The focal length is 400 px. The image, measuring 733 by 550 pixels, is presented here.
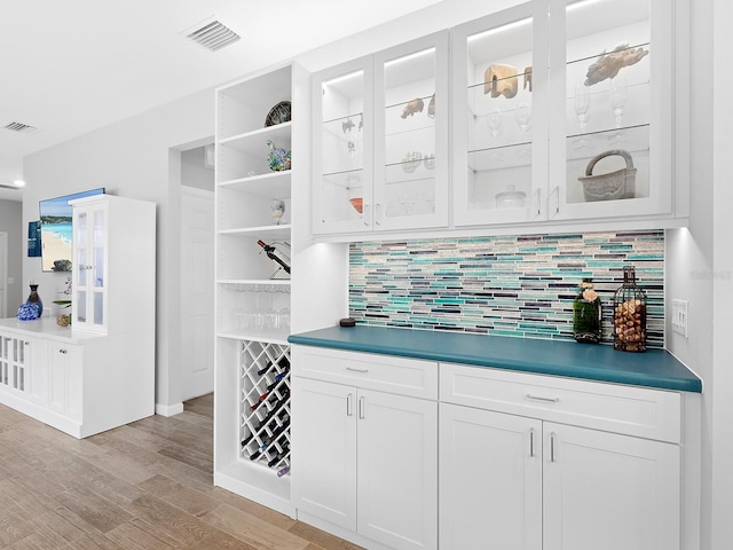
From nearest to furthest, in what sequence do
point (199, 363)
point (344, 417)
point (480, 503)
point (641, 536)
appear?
point (641, 536) → point (480, 503) → point (344, 417) → point (199, 363)

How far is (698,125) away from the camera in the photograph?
4.25 ft

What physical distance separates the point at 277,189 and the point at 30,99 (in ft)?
8.82

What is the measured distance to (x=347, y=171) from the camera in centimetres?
213

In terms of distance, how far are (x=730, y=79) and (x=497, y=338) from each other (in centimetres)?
127

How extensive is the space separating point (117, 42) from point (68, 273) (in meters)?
2.92

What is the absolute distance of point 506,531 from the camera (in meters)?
1.50

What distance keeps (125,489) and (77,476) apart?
0.42 meters

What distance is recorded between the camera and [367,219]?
79.8 inches

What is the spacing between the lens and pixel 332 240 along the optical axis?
84.7 inches

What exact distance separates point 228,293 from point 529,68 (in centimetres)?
196

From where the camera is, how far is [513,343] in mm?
1850

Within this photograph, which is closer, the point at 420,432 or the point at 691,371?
the point at 691,371

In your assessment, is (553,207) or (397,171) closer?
(553,207)

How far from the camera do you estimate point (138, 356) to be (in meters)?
3.42

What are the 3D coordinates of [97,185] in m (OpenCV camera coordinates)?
(-2.72, -0.91, 4.04)

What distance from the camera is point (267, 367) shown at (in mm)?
2572

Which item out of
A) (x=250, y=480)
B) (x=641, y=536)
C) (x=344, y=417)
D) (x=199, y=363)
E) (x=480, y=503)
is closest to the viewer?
(x=641, y=536)

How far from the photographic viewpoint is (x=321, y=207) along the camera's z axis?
7.15ft

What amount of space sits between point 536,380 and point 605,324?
2.04 ft

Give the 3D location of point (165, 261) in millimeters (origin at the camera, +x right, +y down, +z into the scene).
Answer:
(-1768, -116, 3510)

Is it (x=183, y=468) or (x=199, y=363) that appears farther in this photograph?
(x=199, y=363)

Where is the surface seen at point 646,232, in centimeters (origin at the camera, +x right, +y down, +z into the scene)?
(122, -19, 174)
